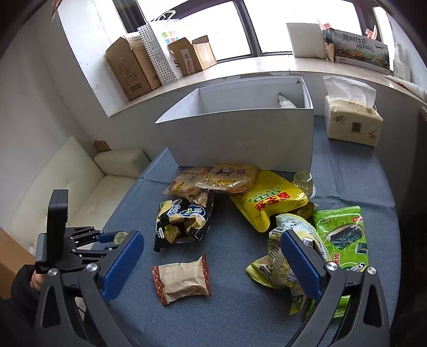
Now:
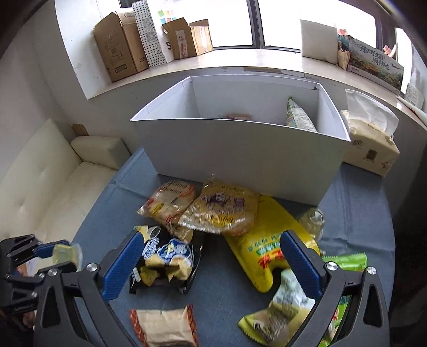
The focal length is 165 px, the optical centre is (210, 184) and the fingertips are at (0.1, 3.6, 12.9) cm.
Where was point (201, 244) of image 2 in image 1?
[212, 203]
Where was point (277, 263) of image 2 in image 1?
[271, 208]
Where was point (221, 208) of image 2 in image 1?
[227, 175]
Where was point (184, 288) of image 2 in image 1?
[199, 236]
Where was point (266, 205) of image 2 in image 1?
[264, 174]
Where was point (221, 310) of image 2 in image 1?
[230, 259]
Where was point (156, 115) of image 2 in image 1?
[174, 119]
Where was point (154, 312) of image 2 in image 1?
[173, 265]
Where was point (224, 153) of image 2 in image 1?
[226, 138]
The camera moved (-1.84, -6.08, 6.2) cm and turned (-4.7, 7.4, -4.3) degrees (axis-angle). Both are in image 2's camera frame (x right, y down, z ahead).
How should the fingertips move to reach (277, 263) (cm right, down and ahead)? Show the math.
Match in image 1: (271, 208)
Lens distortion: too large to triangulate
Estimated depth ~ 13.8 cm
Right of the camera ~ 6.5 cm
Down from the camera ~ 7.7 cm
Offset = (right, down, depth) - fingertips = (6.5, 7.7, 13.8) - (0.1, 3.6, 12.9) = (6.4, 4.1, 0.9) cm
Would the fingertips close on that exact spot? no
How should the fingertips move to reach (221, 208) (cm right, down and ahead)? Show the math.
Match in image 1: (227, 175)
Lens distortion: small
Without the rotation = (227, 175) rotated by (4.7, -7.4, 4.3) degrees = (207, 162)
Disparity in y = 162 - 208 = -46 px
Pixels from centre = 162 - 184 = -22 px
Depth = (focal length * move down - pixels from centre * move ahead) / disparity = (165 * (-6.08) - (-22) * 6.2) / (-46) = (-1003.2 - (-136.4)) / (-46) = -866.8 / (-46) = 18.8 cm
Right of the camera = (x - centre x) * depth / focal length = (221 - 210) * 18.8 / 165 = 1.3 cm
Down from the camera = (y - centre y) * depth / focal length = (208 - 184) * 18.8 / 165 = 2.7 cm
Offset = (right, down, depth) - fingertips = (1.3, 2.7, 18.8) - (0.1, 3.6, 12.9) = (1.2, -0.9, 5.9) cm
Would the fingertips close on that exact spot? no
